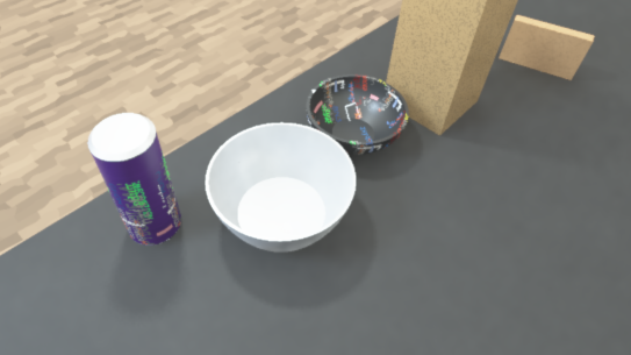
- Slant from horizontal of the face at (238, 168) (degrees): 66
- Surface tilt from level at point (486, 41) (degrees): 90
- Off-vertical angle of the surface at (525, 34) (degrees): 0
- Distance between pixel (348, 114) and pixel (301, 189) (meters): 0.129
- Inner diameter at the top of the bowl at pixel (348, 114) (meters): 0.109
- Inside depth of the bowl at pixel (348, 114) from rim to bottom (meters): 0.043
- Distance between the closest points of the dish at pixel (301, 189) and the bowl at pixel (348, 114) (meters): 0.016
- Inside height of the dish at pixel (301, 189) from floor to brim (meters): 0.059
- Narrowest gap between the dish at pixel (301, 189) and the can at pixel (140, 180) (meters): 0.032
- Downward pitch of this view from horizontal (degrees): 51
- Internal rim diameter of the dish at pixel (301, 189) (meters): 0.136
